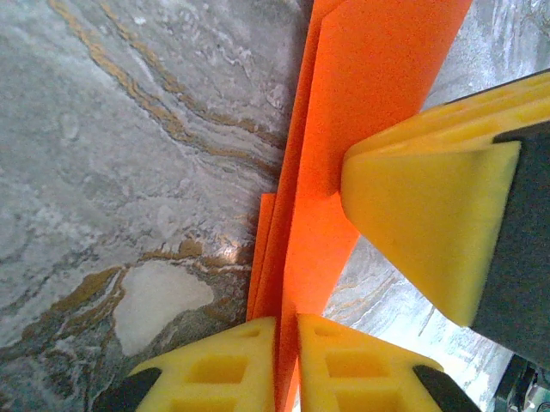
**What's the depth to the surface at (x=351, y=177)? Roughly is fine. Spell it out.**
eight centimetres

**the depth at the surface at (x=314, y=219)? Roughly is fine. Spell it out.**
nine centimetres

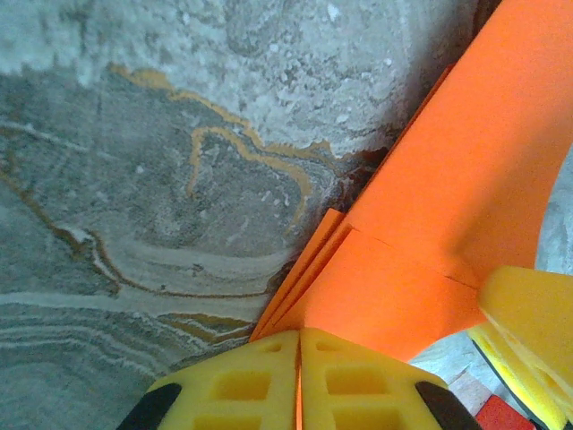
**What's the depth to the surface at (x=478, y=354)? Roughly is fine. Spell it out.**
nineteen centimetres

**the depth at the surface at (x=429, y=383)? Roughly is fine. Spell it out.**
six centimetres

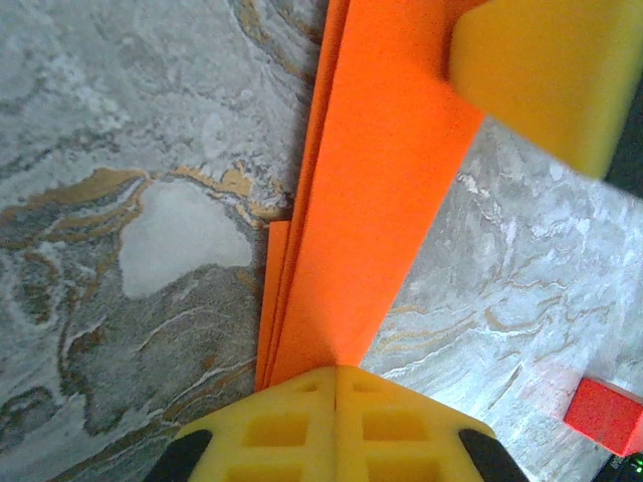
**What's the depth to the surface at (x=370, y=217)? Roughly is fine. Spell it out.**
eight centimetres

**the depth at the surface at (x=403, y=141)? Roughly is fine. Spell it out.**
eight centimetres

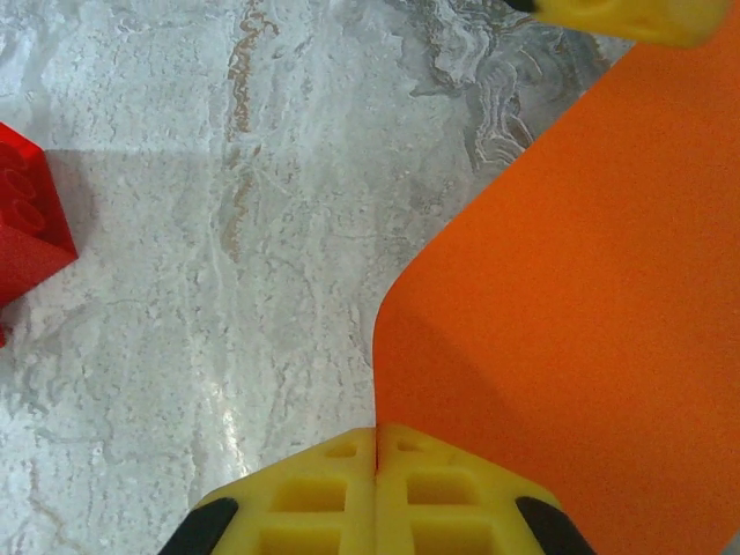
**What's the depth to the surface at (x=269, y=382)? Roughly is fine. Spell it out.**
fourteen centimetres

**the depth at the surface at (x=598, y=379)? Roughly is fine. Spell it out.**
twelve centimetres

